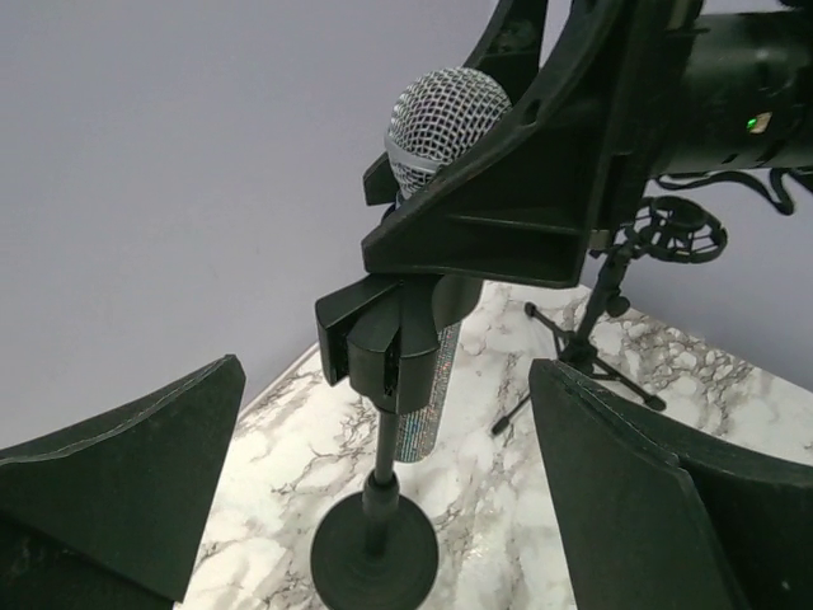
If the tripod at (673, 234) gets picked up only if it is not farther from the camera than the microphone at (450, 107), does the tripod at (673, 234) get picked up? Answer: no
Looking through the camera, which side of the microphone at (450, 107) does the tripod at (673, 234) not sit on, left or right? Answer: left
If a laser pointer held at the tripod at (673, 234) put its dot on the microphone at (450, 107), in which direction across the image was it shining, left or right? Answer: left
